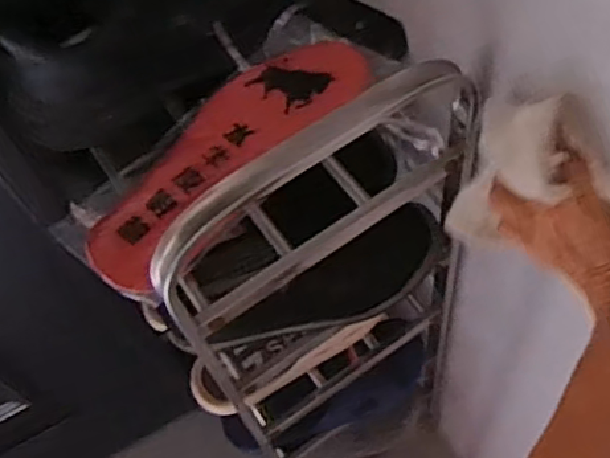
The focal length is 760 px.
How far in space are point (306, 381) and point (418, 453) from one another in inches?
22.70

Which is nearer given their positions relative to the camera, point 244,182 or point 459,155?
point 244,182

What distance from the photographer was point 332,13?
25.35 inches

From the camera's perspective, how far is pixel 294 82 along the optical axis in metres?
0.607

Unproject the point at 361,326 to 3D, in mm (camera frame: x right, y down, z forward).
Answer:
(62, 105, 818)

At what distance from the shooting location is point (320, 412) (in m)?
0.884

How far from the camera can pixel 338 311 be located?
0.903m

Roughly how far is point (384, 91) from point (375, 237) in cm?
43.8

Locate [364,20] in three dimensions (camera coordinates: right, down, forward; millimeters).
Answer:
(50, -173, 627)

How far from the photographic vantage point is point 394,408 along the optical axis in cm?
101.0

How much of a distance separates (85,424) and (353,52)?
104.1 centimetres

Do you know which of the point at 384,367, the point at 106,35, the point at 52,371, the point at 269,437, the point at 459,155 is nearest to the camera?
the point at 459,155

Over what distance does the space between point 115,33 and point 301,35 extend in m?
0.156

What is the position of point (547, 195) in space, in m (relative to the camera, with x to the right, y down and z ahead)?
(0.141, -0.020, 0.437)

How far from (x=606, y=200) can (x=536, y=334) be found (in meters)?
0.266

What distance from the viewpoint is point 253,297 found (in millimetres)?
548

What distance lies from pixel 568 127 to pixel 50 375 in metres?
1.115

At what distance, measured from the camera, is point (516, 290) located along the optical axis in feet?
2.179

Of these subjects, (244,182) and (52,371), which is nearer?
(244,182)

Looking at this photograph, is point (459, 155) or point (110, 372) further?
point (110, 372)

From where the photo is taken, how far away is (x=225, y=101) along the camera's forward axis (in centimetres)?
61.2

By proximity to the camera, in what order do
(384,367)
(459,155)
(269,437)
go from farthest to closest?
(384,367), (269,437), (459,155)

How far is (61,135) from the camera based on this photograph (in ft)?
2.094
